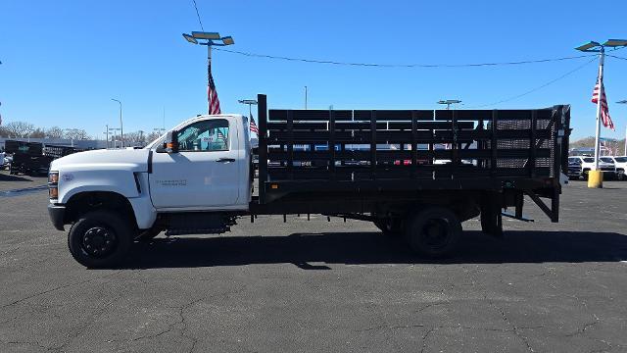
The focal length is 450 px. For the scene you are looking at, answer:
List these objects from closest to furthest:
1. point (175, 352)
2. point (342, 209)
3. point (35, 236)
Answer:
point (175, 352)
point (342, 209)
point (35, 236)

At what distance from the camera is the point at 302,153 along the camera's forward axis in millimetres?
6996

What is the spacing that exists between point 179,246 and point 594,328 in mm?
6541

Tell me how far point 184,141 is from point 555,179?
602 centimetres

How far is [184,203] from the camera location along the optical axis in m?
6.90

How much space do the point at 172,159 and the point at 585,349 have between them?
565 centimetres

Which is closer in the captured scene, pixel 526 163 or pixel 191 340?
pixel 191 340

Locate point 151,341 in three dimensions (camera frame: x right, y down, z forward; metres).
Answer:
(-1.51, 1.54, 4.18)

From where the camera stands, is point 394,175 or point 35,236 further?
point 35,236

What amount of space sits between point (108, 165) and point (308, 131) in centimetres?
302

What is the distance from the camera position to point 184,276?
6363 mm

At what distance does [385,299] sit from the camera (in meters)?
5.36

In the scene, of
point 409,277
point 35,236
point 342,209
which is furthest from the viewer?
point 35,236

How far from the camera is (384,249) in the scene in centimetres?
806

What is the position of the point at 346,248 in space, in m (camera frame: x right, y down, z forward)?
(0.59, 1.30, 8.12)

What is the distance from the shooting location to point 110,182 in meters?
6.62

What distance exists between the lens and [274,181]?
22.9ft

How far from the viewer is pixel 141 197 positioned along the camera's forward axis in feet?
22.1

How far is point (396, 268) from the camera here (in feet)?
22.3

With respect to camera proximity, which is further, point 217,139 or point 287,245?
point 287,245

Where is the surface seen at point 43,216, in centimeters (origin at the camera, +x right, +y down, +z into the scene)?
(-754, 111, 1252)

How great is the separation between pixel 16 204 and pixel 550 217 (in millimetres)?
16307

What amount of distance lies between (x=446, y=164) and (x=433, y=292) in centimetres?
244
